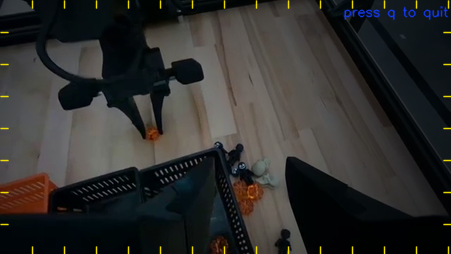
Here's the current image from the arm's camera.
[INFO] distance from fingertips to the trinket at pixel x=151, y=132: 0.296 meters
